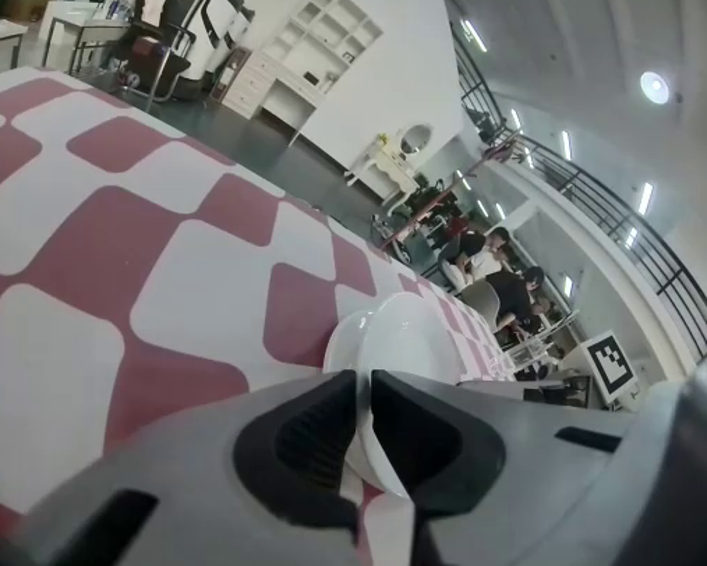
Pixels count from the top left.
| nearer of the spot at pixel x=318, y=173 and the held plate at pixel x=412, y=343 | the held plate at pixel x=412, y=343 |
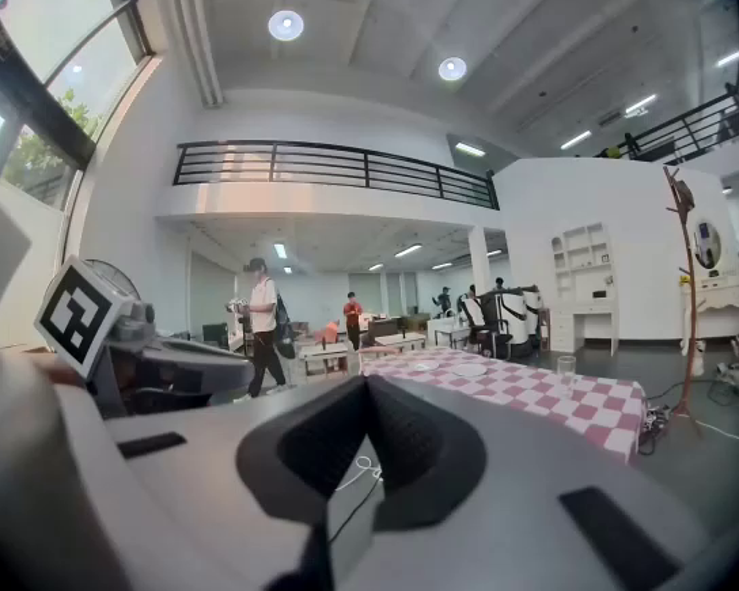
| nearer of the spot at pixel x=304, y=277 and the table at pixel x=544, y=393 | the table at pixel x=544, y=393 |
